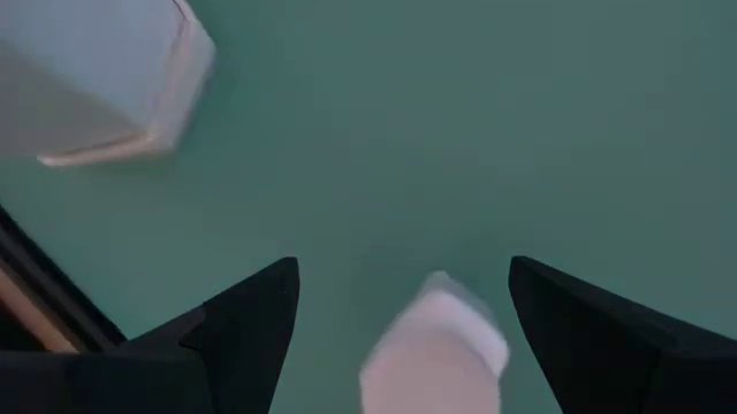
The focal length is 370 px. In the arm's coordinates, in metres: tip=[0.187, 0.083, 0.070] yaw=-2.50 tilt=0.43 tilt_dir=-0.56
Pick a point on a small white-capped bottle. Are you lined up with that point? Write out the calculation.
Small white-capped bottle: pixel (437, 350)
Going straight down, the gripper lands at: (418, 256)
Gap right in the image ≈ 0.009 m
Gap up in the image ≈ -0.023 m
Image right, in the arm's axes = (cos(yaw), sin(yaw)) = (cos(-2.50), sin(-2.50)) = (-0.801, -0.598)
Image up, in the arm's axes = (-sin(yaw), cos(yaw)) = (0.598, -0.801)
Move = gap right · image right + gap up · image up = 0.009 · (-0.801, -0.598) + (-0.023) · (0.598, -0.801) = (-0.021, 0.013) m
Target = tip + move = (0.187, 0.083) + (-0.021, 0.013) = (0.166, 0.096) m
Length of the move = √((-0.021)² + 0.013²) = 0.025 m
Lined up (within 0.02 m)? 0.025 ≥ 0.02, so no
